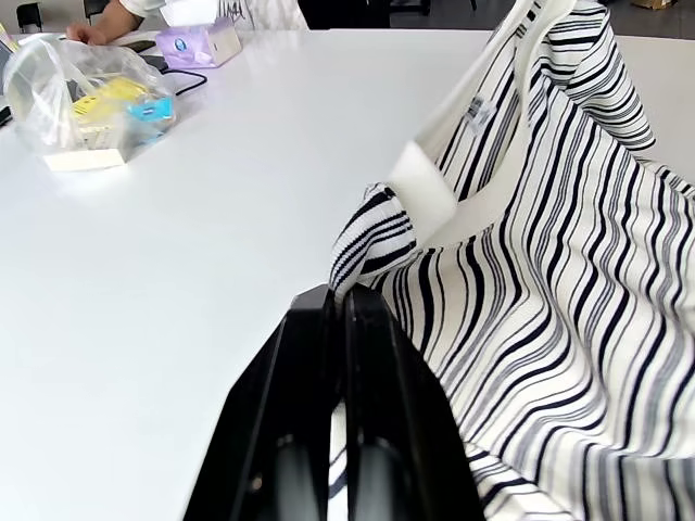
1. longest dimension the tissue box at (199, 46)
5.7 inches
